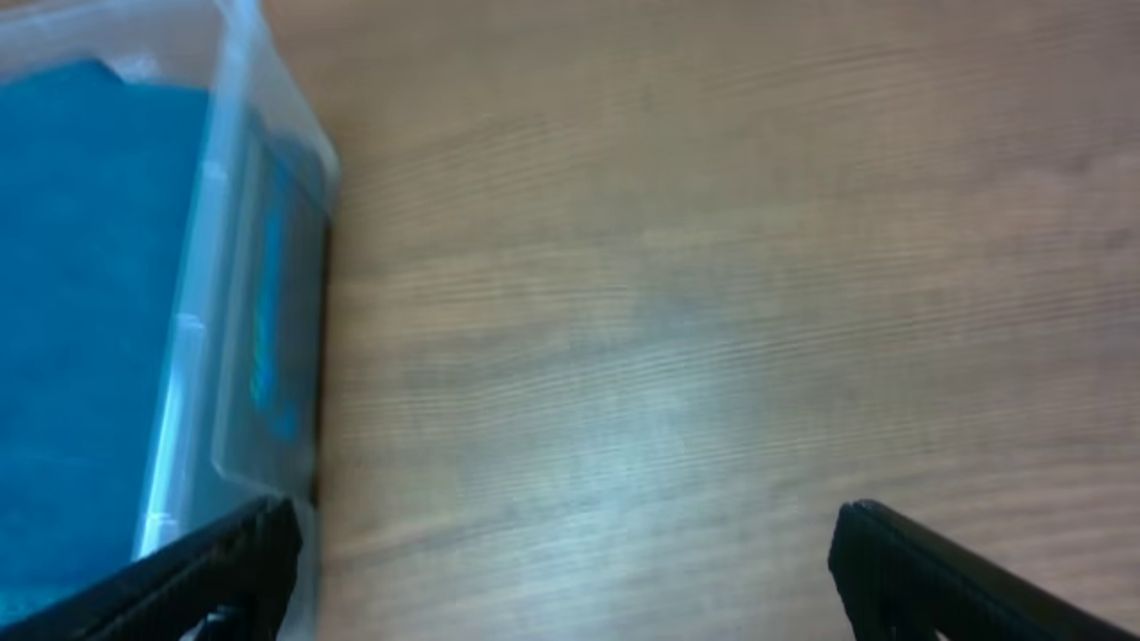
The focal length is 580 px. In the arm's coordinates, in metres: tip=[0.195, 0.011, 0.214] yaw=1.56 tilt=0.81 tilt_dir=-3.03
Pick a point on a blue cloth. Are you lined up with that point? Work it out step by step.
Blue cloth: pixel (100, 134)
Where the gripper would land if lowered straight down: (622, 541)
Gap right in the image ≈ -0.269 m
Gap up in the image ≈ 0.201 m
Image right, in the arm's axes = (cos(yaw), sin(yaw)) = (cos(1.56), sin(1.56)) = (0.011, 1.000)
Image up, in the arm's axes = (-sin(yaw), cos(yaw)) = (-1.000, 0.011)
Move = gap right × image right + gap up × image up = -0.269 × (0.011, 1.000) + 0.201 × (-1.000, 0.011) = (-0.204, -0.267) m
Target = tip + move = (0.195, 0.011) + (-0.204, -0.267) = (-0.009, -0.256) m
Distance to move = √((-0.204)² + (-0.267)²) = 0.336 m
Lined up (within 0.02 m)? 0.336 ≥ 0.02, so no
